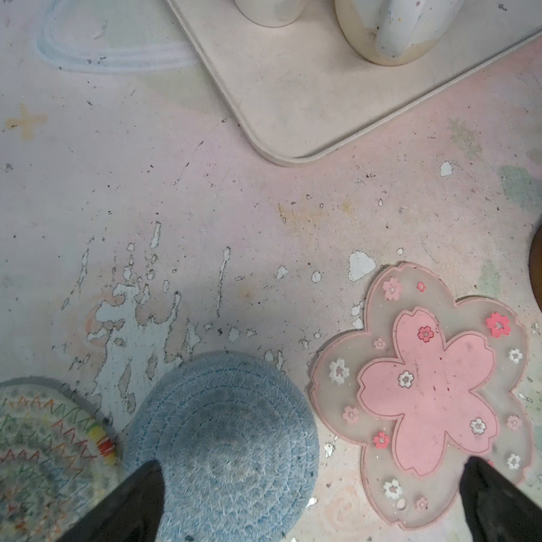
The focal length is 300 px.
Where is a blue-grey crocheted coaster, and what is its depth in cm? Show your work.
Position in the image: (224, 424)
Opposite edges: (124, 447), (318, 447)
Size in pixels = 318 - 124 = 194 px
Actual size ≈ 10.8 cm
Distance from the camera = focal length * actual size / size in pixels = 300 * 10.8 / 194 = 16.7 cm
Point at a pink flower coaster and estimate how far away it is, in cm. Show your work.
Position in the image: (414, 380)
Opposite edges: (344, 438), (525, 331)
Size in pixels = sqrt((525 - 344)^2 + (438 - 331)^2) = 210 px
Actual size ≈ 14.7 cm
Distance from the camera = focal length * actual size / size in pixels = 300 * 14.7 / 210 = 21.0 cm
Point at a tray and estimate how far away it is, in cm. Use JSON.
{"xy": [306, 95], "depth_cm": 21.9}
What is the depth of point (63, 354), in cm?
17.6
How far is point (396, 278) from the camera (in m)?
0.208
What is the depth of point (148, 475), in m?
0.086
